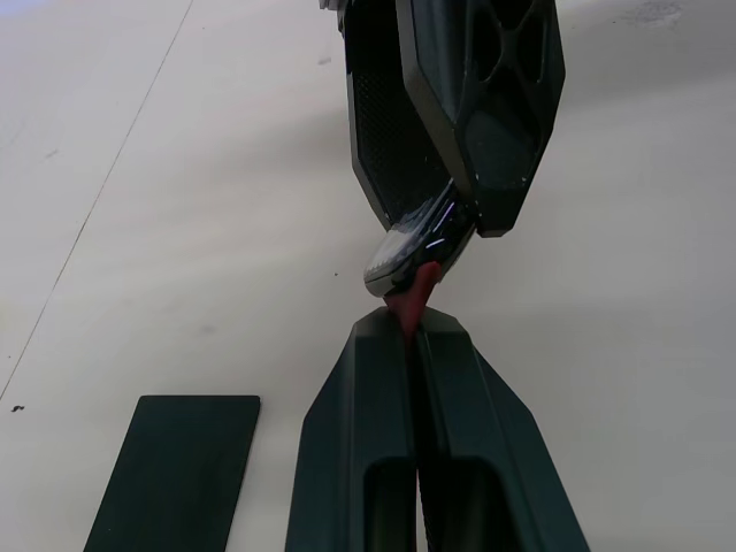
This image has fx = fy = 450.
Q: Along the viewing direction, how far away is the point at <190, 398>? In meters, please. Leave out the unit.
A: 0.175
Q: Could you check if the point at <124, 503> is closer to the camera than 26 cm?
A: yes
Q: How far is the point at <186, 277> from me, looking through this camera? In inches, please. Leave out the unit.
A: 8.7
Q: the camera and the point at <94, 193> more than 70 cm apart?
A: no
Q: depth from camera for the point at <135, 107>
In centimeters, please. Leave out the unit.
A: 36.2
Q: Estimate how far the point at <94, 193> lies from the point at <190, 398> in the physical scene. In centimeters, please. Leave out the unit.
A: 19.5
